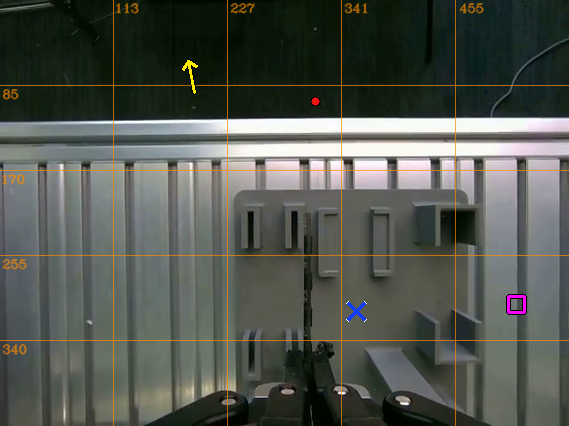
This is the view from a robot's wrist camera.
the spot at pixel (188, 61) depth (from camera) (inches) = 44.7
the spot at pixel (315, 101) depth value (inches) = 44.7
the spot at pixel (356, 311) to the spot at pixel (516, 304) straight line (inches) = 5.9
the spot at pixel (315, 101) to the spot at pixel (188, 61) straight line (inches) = 17.0
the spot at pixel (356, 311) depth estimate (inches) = 12.3
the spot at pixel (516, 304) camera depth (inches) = 12.6
